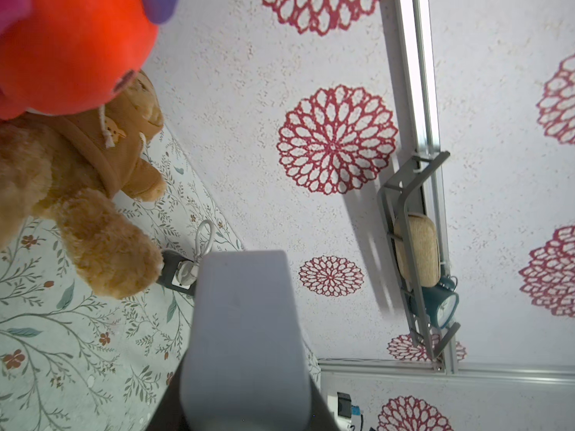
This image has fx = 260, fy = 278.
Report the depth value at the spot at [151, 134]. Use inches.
12.9 inches
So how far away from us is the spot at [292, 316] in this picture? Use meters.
0.078 meters
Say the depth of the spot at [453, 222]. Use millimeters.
569 millimeters
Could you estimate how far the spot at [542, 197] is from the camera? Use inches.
20.2 inches
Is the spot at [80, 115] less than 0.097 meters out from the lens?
Nope
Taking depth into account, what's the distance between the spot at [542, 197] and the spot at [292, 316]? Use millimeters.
609 millimeters
